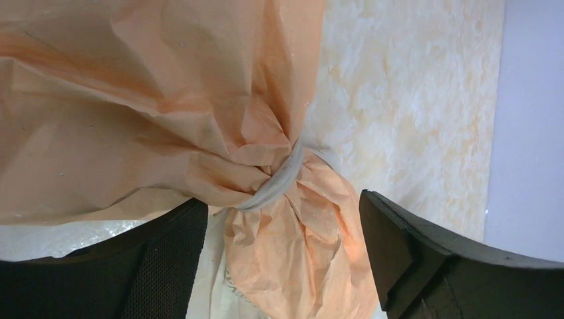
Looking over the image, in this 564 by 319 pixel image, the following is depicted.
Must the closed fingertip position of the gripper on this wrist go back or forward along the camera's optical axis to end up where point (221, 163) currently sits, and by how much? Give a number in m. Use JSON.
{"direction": "back", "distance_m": 0.023}

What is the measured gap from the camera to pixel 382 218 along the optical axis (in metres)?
0.113

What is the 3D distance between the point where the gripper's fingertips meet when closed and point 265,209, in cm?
2.2

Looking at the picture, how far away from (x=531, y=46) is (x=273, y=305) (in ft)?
1.743

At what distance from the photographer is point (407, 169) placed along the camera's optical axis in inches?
14.33

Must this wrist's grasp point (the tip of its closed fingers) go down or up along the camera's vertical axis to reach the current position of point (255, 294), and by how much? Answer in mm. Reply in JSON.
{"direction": "down", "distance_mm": 67}

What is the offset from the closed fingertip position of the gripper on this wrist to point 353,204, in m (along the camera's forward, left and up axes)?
(0.055, -0.047, -0.013)

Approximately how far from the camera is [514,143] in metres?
0.521

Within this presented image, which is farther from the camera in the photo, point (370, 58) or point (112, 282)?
point (370, 58)

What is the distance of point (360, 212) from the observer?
0.476 feet

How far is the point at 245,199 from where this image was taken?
14.5cm

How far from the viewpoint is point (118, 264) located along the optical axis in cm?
6.7

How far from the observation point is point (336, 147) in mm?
270

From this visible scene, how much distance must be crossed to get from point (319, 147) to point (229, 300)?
14.8 centimetres

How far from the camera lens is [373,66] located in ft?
0.904

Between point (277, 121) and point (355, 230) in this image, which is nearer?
point (277, 121)

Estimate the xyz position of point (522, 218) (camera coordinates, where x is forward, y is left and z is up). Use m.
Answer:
(0.579, -0.480, -0.121)

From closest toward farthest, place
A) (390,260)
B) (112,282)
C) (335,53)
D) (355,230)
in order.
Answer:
(112,282) → (390,260) → (355,230) → (335,53)

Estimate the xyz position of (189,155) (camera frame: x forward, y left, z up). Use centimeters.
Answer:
(11.8, 4.0, 0.2)

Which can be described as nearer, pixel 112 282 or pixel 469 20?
pixel 112 282

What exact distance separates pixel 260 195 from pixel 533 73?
527 mm

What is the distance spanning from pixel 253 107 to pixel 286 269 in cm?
10.7

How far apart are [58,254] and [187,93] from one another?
0.118 metres

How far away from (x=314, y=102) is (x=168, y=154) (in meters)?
0.150

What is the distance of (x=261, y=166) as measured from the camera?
0.147 meters

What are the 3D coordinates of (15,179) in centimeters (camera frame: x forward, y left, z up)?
(11.1, 10.6, -0.8)

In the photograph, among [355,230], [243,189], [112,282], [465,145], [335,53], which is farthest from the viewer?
[465,145]
